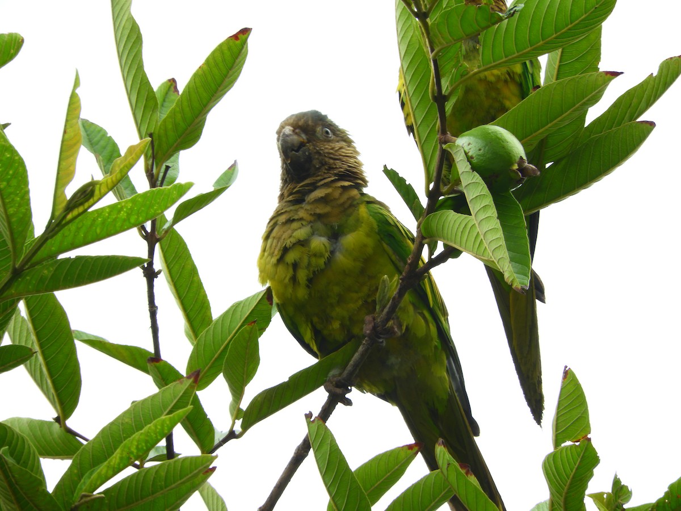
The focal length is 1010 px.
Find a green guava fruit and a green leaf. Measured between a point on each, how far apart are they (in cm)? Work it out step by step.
Green guava fruit: pixel (496, 156), depth: about 54.7 cm
Green leaf: pixel (112, 219), depth: about 53.0 cm
Gap across the image: about 20.7 cm
Depth gap = 54.7 - 53.0 = 1.7 cm
Straight-line distance = sqrt(gap across the image^2 + depth gap^2) = sqrt(20.7^2 + 1.7^2) = 20.8 cm
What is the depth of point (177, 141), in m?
0.64
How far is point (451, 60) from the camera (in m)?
0.57
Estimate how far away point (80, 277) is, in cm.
54.2
